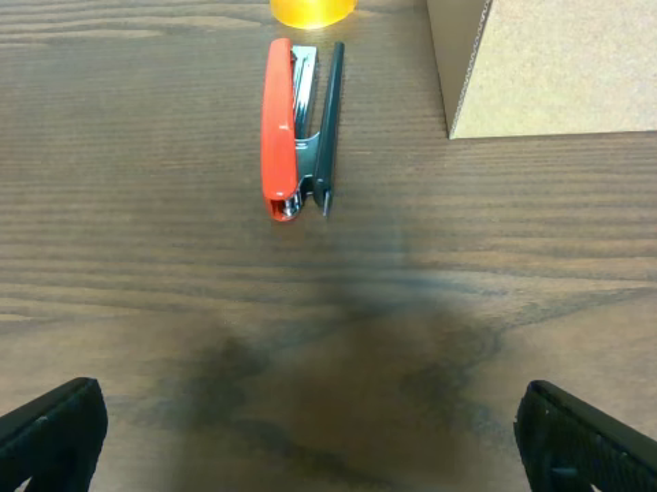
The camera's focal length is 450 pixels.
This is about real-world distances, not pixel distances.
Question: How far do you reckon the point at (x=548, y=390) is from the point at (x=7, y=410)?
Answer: 19.3 centimetres

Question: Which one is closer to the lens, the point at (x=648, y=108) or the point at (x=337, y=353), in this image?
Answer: the point at (x=337, y=353)

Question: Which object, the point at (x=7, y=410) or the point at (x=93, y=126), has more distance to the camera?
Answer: the point at (x=93, y=126)

